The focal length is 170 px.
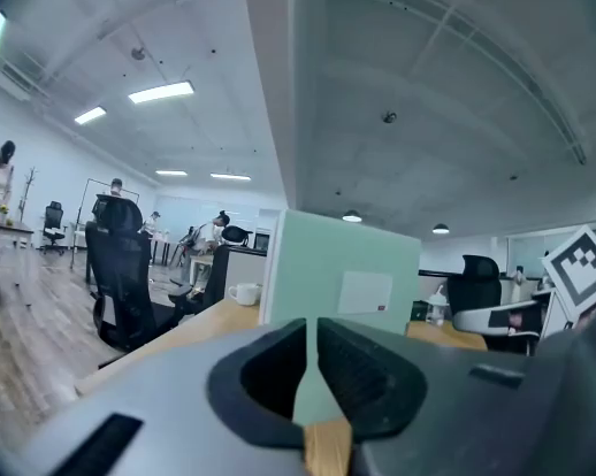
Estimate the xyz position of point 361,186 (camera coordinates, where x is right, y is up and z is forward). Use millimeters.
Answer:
(1922, 1558, 4898)

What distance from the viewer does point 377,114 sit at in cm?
241.1

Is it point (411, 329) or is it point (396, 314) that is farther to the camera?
point (411, 329)

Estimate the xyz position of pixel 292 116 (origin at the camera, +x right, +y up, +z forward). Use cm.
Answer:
(-5.8, 104.5, 130.7)

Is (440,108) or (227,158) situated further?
(227,158)

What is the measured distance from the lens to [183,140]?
3.789m

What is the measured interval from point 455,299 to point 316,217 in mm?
1147

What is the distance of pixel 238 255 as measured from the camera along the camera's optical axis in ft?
3.001

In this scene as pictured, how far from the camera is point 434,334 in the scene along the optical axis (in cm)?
55.5

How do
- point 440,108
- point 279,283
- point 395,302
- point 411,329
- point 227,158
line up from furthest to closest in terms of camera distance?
point 227,158, point 440,108, point 411,329, point 395,302, point 279,283

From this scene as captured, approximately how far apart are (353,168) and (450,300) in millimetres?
4053

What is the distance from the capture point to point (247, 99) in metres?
2.559

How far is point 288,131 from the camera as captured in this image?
151.1 cm

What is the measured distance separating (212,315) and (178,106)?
13.744ft

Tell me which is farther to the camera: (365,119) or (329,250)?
(365,119)

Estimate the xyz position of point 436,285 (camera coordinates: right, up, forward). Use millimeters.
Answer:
(870, -310, 885)

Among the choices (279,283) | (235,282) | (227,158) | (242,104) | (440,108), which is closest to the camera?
(279,283)

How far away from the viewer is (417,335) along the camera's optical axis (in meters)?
0.561

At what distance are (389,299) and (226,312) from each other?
631 mm

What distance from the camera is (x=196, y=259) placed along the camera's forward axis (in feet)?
7.608

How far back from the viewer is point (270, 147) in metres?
4.054

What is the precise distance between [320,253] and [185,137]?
5196mm

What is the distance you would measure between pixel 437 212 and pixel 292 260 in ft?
21.507
